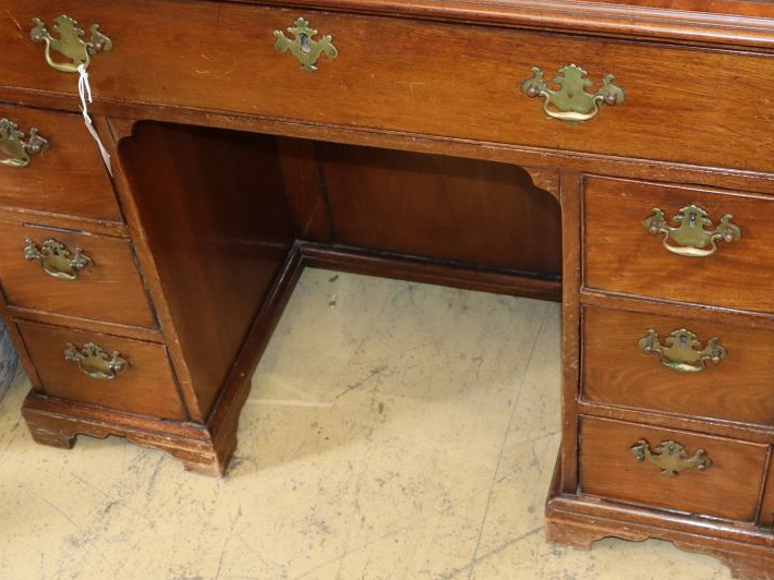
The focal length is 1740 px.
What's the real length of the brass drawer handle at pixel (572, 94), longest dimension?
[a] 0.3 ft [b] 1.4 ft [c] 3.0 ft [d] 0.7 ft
[a]

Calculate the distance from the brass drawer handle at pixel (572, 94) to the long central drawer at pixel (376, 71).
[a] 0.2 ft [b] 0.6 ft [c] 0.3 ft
[b]

